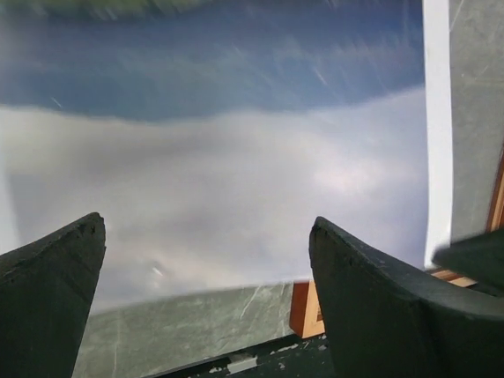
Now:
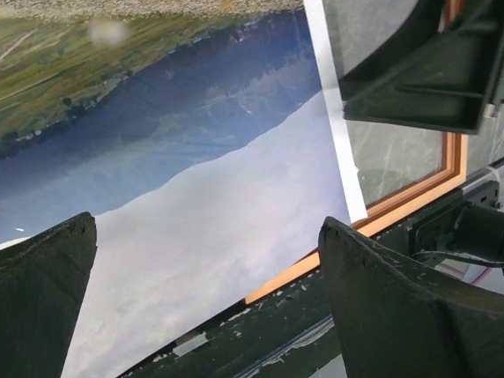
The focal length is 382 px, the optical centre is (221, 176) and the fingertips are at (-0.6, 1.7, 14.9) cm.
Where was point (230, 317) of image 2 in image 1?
[280, 348]
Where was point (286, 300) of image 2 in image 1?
[328, 345]
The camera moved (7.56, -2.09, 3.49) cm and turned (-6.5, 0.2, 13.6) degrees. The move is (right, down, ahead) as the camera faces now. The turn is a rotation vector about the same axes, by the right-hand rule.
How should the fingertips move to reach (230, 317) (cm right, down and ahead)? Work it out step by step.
In image 1: (280, 348)
Lens distortion: small
Without the rotation = (280, 348) rotated by (6.5, -0.2, -13.6) degrees = (308, 281)
Shift in x = 308 − 230 = 78 px
Pixels from centre = 308 − 221 = 87 px
Depth = (focal length × move right − pixels from centre × move ahead) ÷ shift = (382 × 7.56 − 87 × 3.49) ÷ 78 = (2887.92 − 303.63) ÷ 78 = 2584.29 ÷ 78 = 33.1 cm
Right of the camera = (x − centre x) × depth ÷ focal length = (230 − 221) × 33.1 ÷ 382 = 0.8 cm
Down from the camera = (y − centre y) × depth ÷ focal length = (317 − 176) × 33.1 ÷ 382 = 12.2 cm
Offset = (right, down, depth) − fingertips = (0.8, 12.2, 33.1) − (-0.6, 1.7, 14.9) = (1.4, 10.5, 18.2) cm
Between the fingers? no
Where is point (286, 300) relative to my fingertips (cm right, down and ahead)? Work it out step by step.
In image 1: (328, 345)
Lens distortion: small
Without the rotation = (328, 345) rotated by (6.5, -0.2, -13.6) degrees = (353, 268)
Shift in x = 353 − 286 = 67 px
Pixels from centre = 353 − 221 = 132 px
Depth = (focal length × move right − pixels from centre × move ahead) ÷ shift = (382 × 7.56 − 132 × 3.49) ÷ 67 = (2887.92 − 460.68) ÷ 67 = 2427.24 ÷ 67 = 36.2 cm
Right of the camera = (x − centre x) × depth ÷ focal length = (286 − 221) × 36.2 ÷ 382 = 6.2 cm
Down from the camera = (y − centre y) × depth ÷ focal length = (300 − 176) × 36.2 ÷ 382 = 11.8 cm
Offset = (right, down, depth) − fingertips = (6.2, 11.8, 36.2) − (-0.6, 1.7, 14.9) = (6.8, 10.1, 21.3) cm
Between the fingers? no
